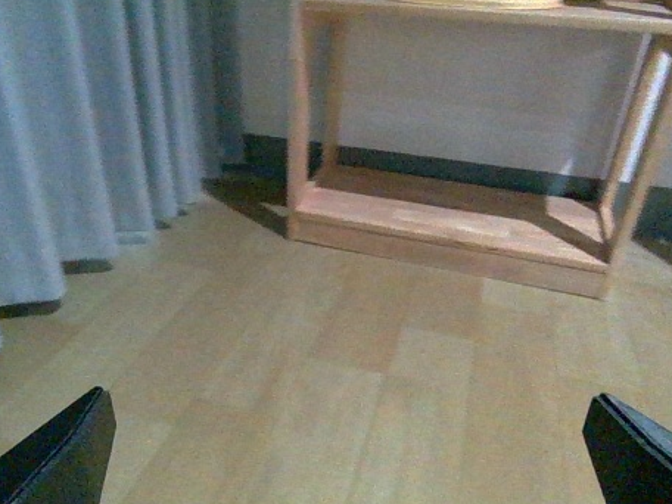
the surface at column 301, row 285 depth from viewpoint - 1087 millimeters
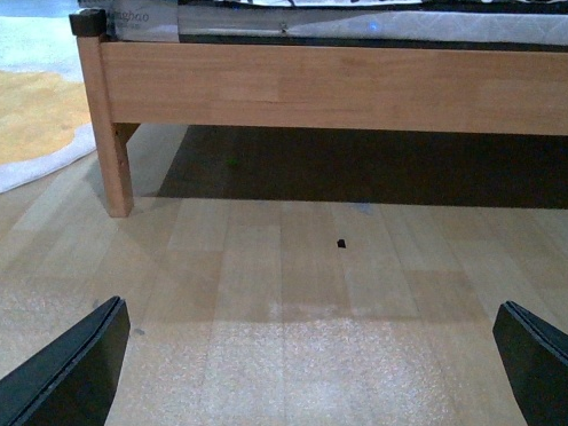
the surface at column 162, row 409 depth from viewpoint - 633 millimeters
